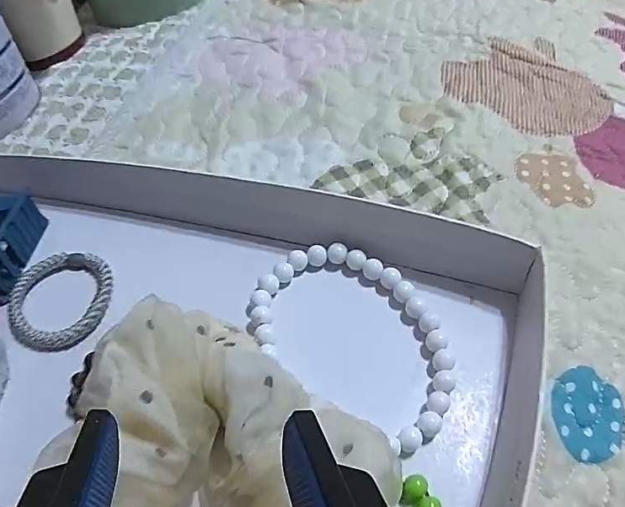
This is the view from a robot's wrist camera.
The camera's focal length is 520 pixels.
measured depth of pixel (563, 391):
19.8 cm
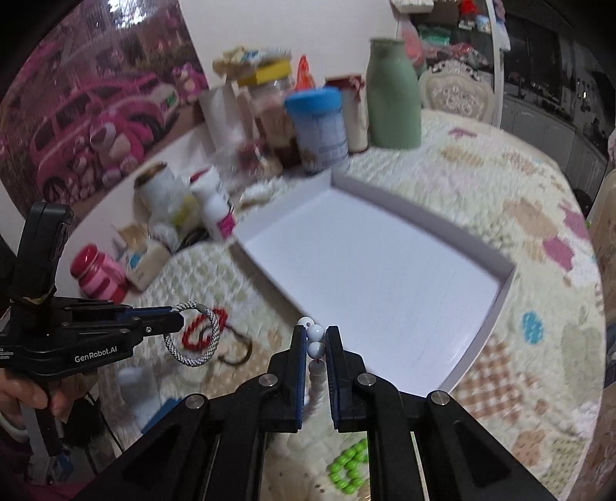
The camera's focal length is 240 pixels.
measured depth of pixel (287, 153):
48.9 cm
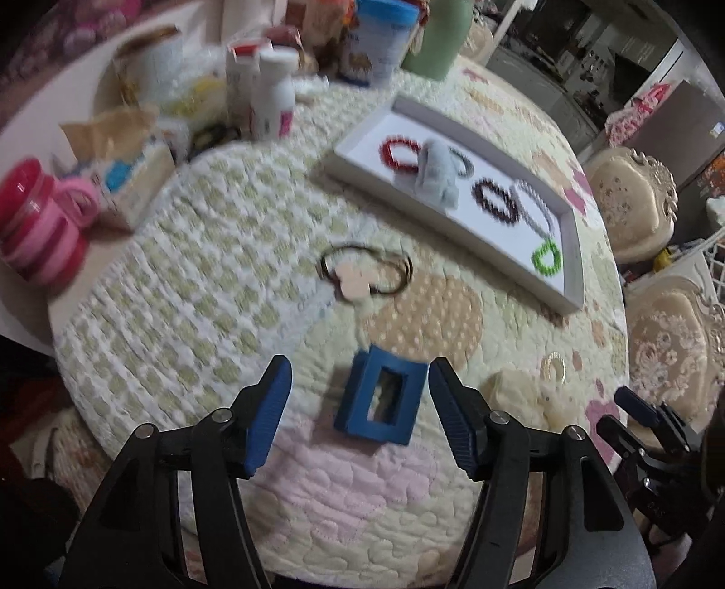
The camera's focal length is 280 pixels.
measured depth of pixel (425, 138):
34.6 cm
